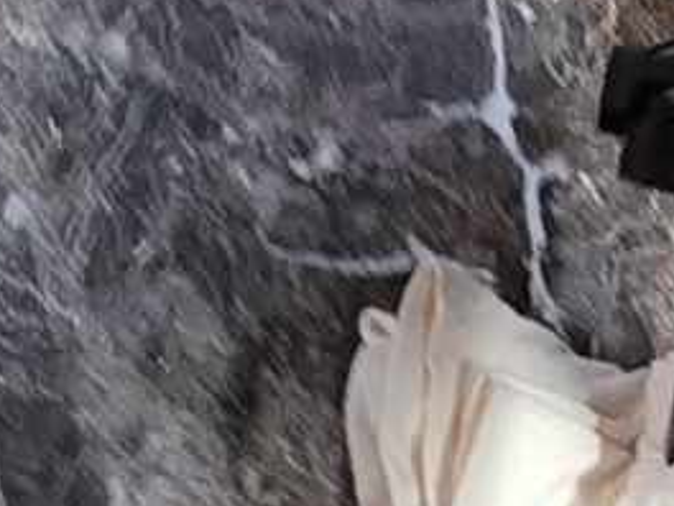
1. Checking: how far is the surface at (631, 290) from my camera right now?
Maybe 27.6cm.
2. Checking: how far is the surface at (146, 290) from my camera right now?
Maybe 24.1cm.
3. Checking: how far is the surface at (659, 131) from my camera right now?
Maybe 17.2cm.
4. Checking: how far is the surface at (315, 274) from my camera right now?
Maybe 25.4cm.
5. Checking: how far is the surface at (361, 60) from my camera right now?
Maybe 29.8cm.
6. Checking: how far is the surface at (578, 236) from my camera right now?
Maybe 28.1cm.
